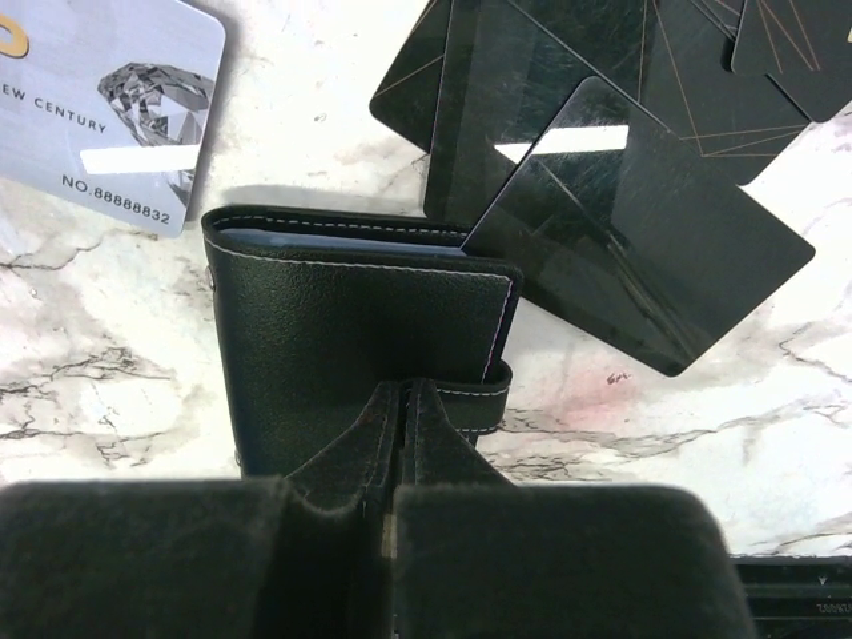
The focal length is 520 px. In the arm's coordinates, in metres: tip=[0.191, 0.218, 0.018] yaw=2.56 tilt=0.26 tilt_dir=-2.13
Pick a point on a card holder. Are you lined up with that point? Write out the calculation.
Card holder: at (324, 320)
Spot straight below the gripper: (409, 356)
Offset right in the image ≈ -0.021 m
Offset up in the image ≈ 0.025 m
Image right, in the arm's axes = (cos(yaw), sin(yaw)) = (cos(2.56), sin(2.56)) = (-0.836, 0.549)
Image up, in the arm's axes = (-sin(yaw), cos(yaw)) = (-0.549, -0.836)
Move = offset right * image right + offset up * image up = -0.021 * (-0.836, 0.549) + 0.025 * (-0.549, -0.836) = (0.004, -0.032) m
Goal = tip + move = (0.191, 0.218) + (0.004, -0.032) = (0.195, 0.186) m
Distance to move = sqrt(0.004^2 + (-0.032)^2) = 0.032 m
Lined up (within 0.02 m)? 0.032 >= 0.02, so no
